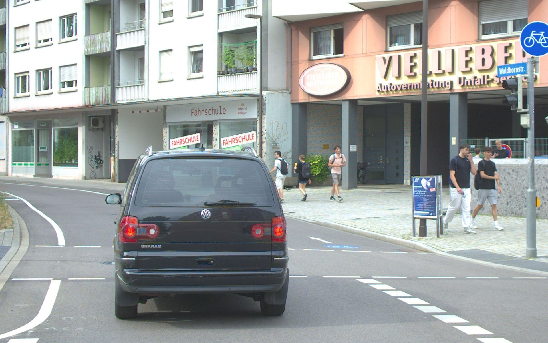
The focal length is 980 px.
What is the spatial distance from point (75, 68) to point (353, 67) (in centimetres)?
2177

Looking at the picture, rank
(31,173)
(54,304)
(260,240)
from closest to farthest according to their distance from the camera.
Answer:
(260,240)
(54,304)
(31,173)

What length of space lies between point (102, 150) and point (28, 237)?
3495 centimetres

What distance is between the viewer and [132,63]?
5076 cm

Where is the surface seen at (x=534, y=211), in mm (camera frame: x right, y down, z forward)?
(6249, 1038, 23265)

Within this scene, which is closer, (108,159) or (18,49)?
(108,159)

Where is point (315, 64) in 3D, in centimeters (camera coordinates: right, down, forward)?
(180, -426, 4054)

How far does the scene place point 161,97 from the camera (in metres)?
47.7

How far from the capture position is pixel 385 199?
33.4 m

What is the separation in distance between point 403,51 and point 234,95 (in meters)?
9.14

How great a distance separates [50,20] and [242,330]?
50749mm

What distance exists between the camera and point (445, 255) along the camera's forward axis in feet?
59.1

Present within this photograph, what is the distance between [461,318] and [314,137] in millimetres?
31416

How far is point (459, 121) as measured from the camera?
42.4 meters

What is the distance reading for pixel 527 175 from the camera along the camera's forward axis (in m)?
23.6

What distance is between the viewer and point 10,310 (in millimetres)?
10805

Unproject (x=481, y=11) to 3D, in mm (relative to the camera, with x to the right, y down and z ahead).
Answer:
(7190, -5358, 33661)

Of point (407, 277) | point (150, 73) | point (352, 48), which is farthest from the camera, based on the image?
point (150, 73)

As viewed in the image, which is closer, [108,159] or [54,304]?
[54,304]

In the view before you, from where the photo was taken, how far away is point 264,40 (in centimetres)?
4299

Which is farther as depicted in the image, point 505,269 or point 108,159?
point 108,159

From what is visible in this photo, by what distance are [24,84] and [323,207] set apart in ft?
114

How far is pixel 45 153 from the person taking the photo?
5812 centimetres
